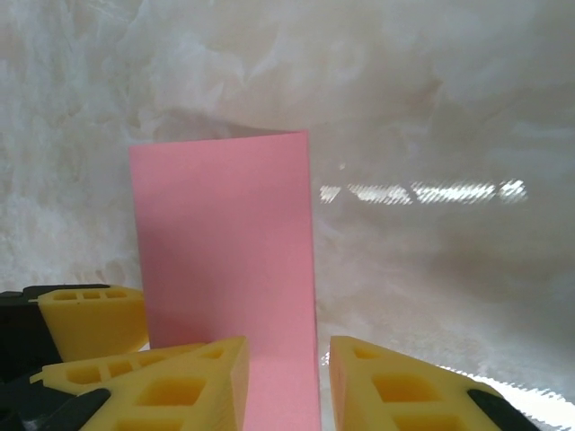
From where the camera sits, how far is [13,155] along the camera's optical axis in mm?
310

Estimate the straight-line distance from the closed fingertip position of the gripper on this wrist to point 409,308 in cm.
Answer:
4.7

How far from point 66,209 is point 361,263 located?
0.777 feet

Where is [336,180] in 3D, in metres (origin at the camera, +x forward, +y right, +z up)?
(0.127, 0.017, 0.014)

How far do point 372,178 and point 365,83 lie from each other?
0.102 feet

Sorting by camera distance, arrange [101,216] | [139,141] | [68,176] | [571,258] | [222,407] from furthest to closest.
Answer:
1. [68,176]
2. [101,216]
3. [139,141]
4. [571,258]
5. [222,407]

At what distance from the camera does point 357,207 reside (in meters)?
0.124

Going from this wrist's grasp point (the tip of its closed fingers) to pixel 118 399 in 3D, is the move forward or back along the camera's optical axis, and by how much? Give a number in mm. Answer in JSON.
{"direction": "back", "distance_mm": 33}

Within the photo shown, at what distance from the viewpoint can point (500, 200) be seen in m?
0.098

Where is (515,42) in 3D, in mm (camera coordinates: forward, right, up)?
(91, 59, 46)

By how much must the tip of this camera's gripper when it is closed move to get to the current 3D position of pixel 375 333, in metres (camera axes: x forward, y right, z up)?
(0.033, 0.031, -0.006)

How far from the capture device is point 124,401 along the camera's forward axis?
6.0 centimetres

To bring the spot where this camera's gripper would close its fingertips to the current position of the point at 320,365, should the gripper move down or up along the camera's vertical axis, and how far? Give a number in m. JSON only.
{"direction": "down", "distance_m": 0.024}

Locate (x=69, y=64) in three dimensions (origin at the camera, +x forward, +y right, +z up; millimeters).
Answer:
(228, -143, 101)

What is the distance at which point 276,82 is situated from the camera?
13.6 centimetres

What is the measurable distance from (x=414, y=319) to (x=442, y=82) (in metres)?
0.075

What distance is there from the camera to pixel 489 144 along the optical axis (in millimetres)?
98

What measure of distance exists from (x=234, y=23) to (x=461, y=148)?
103mm

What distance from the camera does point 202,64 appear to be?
15.8cm

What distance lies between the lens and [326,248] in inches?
5.25

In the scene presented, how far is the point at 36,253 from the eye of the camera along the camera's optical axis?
0.312 m

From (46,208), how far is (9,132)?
0.088 meters

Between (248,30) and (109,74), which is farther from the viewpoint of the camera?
(109,74)

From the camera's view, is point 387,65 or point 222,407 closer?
point 222,407

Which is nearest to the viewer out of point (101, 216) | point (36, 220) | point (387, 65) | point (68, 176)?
point (387, 65)

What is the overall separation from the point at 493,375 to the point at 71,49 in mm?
282

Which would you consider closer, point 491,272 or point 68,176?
point 491,272
